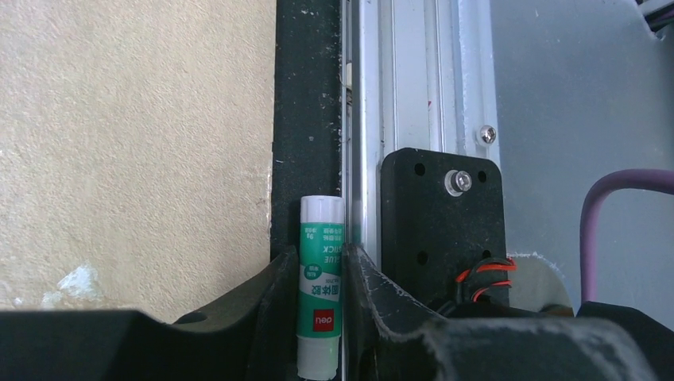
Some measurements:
Query: Between the spot at pixel <244, 196> and the spot at pixel <60, 317>, which is nearer the lens?
Result: spot at pixel <60, 317>
Query: Ranking the spot at pixel <16, 290> and the spot at pixel <341, 332> by distance from the camera, which comes out farther?
Result: spot at pixel <341, 332>
Query: What's the range from the camera to the spot at pixel <232, 225>? Give it in m.
Result: 0.130
Query: Depth to the spot at pixel <125, 128>, please. Give it in m.
Result: 0.118
Query: How far do you reckon the spot at pixel <232, 225> is from the glue stick at <321, 222>? Give it in m.
Result: 0.035
Query: What's the camera's distance to the glue stick at <321, 222>? Give it in m.
Result: 0.140
Query: Taking depth into account, what's the distance between the spot at pixel <341, 332> and the spot at pixel <244, 196>? Give it in m.
Result: 0.071
Query: Distance between the spot at pixel <142, 240> and the spot at pixel <125, 128> please
Give it in m.
Result: 0.039
